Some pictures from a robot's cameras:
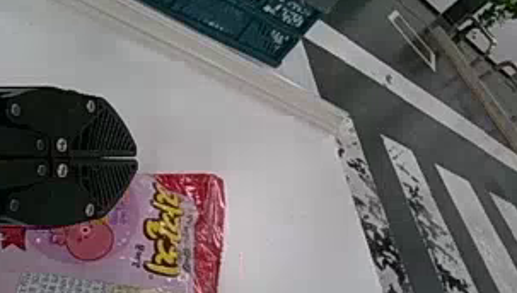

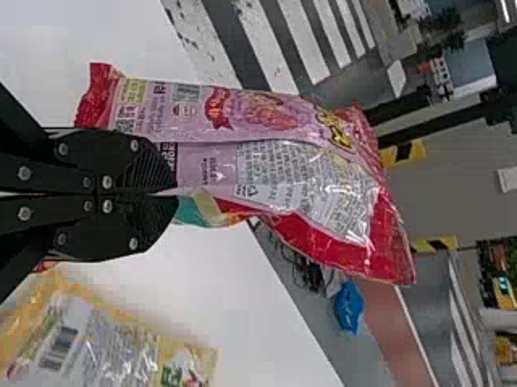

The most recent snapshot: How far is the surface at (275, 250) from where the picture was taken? 1.91 m.
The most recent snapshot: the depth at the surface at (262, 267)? 0.59 m.
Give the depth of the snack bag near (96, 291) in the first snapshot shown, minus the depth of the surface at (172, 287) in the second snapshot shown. -0.23 m.
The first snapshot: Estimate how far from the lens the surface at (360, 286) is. 0.45 m.
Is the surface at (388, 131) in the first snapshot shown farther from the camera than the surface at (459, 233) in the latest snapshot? Yes.
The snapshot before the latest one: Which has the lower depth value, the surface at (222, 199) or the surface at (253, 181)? The surface at (222, 199).
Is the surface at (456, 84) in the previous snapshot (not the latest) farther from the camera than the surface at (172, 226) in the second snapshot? Yes.
